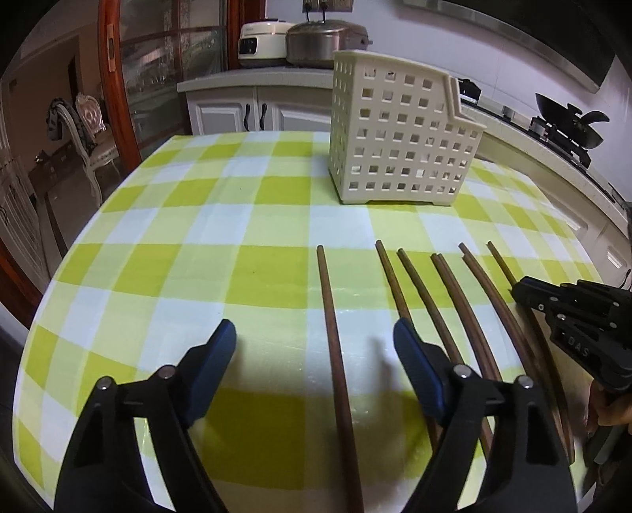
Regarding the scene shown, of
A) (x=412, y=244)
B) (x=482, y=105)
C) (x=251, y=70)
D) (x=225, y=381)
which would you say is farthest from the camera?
(x=251, y=70)

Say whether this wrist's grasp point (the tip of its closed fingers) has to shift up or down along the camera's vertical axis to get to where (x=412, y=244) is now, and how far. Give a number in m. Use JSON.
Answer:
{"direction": "up", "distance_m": 0.048}

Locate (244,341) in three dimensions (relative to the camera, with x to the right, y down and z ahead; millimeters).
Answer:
(-44, 51, 142)

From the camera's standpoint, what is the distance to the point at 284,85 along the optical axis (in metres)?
0.55

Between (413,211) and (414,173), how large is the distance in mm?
43

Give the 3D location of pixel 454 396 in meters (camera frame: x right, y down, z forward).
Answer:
(0.047, 0.046, 0.062)

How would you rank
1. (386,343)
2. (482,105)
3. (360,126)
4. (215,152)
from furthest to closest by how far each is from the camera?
(482,105)
(215,152)
(360,126)
(386,343)

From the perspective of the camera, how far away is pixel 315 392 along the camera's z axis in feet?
0.40

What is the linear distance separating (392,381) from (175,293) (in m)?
0.16

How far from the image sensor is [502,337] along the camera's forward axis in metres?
0.14

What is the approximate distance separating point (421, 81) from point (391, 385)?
0.730 ft

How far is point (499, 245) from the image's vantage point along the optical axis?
21.5 cm

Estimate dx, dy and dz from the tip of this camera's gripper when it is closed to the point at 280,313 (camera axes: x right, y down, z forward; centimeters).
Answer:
(-2.3, 0.0, 2.6)

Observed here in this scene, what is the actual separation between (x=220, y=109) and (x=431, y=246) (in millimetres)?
846

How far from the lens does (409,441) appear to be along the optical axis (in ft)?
0.33

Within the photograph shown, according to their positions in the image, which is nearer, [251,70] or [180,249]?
[180,249]

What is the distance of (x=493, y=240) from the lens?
0.719ft

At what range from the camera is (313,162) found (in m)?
0.30

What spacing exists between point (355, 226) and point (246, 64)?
102.9cm

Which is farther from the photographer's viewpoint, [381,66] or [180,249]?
[180,249]

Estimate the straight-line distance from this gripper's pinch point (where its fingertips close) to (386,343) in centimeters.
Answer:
5.2

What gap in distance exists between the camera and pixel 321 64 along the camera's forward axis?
2.042 feet

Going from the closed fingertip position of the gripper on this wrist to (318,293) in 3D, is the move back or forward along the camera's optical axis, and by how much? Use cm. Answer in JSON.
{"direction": "forward", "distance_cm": 3.9}

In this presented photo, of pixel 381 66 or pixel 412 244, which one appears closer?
pixel 381 66

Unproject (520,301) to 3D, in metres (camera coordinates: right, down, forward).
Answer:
(0.187, 0.038, 0.161)

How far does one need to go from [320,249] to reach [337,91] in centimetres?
15.5

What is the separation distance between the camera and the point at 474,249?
207mm
